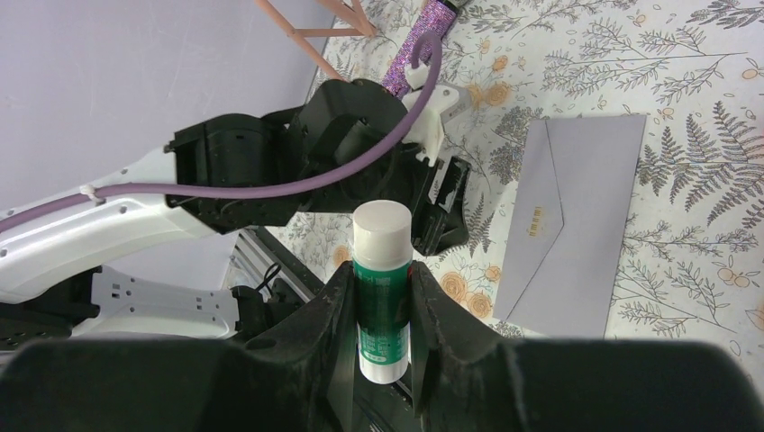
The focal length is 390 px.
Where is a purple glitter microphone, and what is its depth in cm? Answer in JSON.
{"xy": [436, 20], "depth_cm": 50.8}
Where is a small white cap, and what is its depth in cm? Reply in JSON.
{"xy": [383, 251], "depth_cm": 11.6}
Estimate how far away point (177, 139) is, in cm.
28.8
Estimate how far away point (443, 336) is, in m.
0.078
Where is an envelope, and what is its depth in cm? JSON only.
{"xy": [582, 150], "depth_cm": 38.5}
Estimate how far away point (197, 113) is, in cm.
73.3
